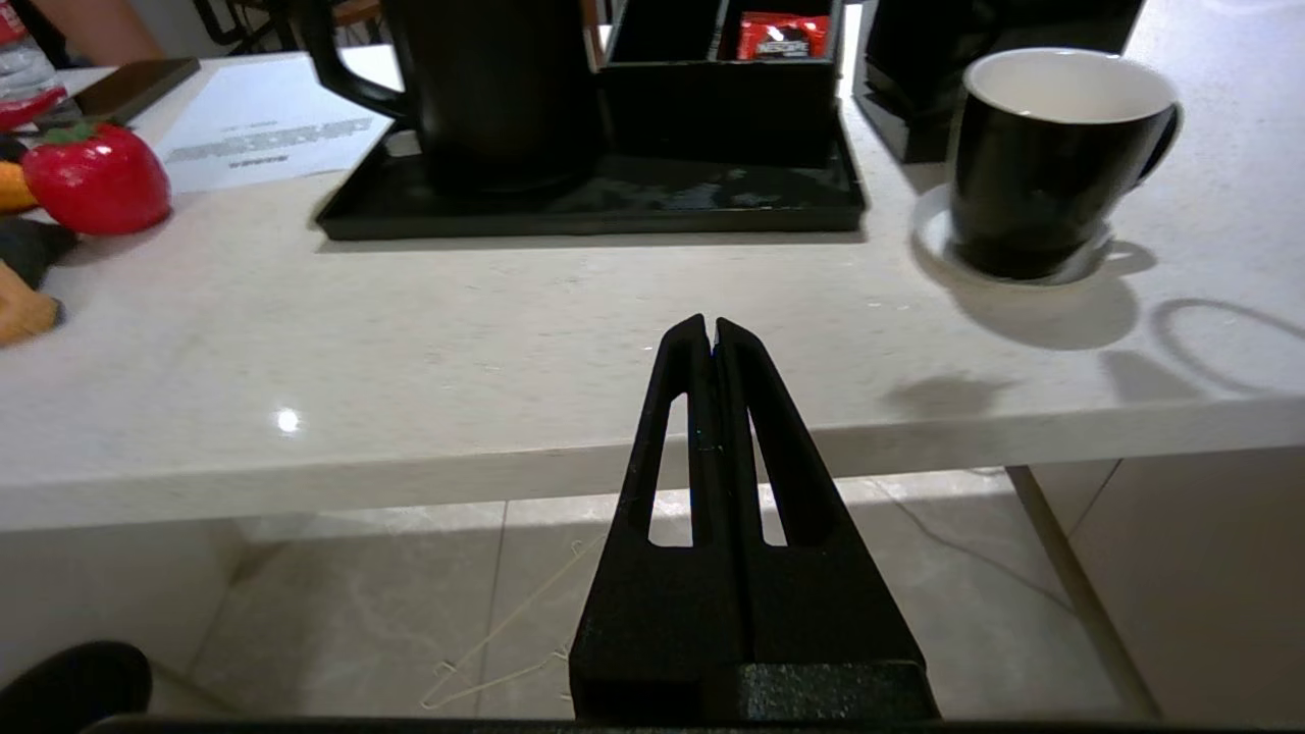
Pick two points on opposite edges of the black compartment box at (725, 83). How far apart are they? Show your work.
True size ~ 16.4 cm
Endpoints: (602, 83), (836, 83)
Apparent size = 836 - 602 = 234 px
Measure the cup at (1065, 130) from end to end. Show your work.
True size ~ 11.9 cm
Endpoints: (1038, 277), (1081, 50)
Apparent size = sqrt((1081 - 1038)**2 + (277 - 50)**2) = 231 px
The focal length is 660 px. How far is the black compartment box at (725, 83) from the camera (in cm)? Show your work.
Distance from the camera = focal length * true size / apparent size = 660 * 16.4 / 234 = 46.3 cm
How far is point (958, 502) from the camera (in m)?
1.202
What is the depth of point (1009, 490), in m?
1.208
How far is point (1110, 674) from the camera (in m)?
0.983
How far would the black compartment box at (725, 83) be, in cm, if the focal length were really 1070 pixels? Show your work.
Distance from the camera = focal length * true size / apparent size = 1070 * 16.4 / 234 = 75.0 cm
